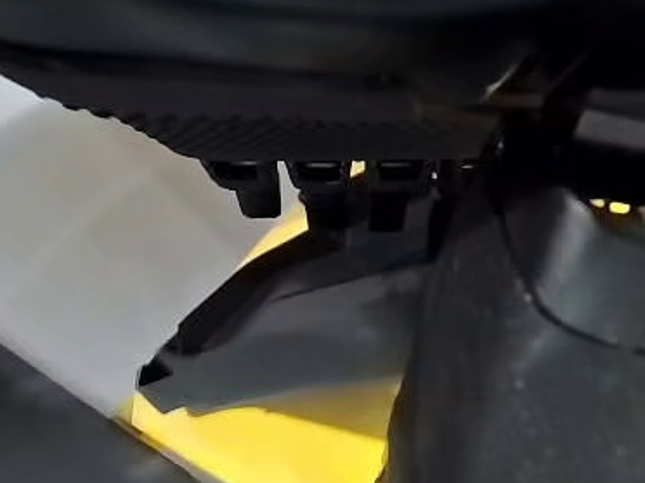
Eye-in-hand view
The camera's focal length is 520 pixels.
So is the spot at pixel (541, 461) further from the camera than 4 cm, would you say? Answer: yes
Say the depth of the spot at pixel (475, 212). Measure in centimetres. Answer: 6.4 cm
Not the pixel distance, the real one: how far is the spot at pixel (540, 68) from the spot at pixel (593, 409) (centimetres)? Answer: 3.7 cm
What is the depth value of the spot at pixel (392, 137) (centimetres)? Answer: 7.5 cm
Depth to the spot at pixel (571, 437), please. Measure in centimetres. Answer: 5.7 cm
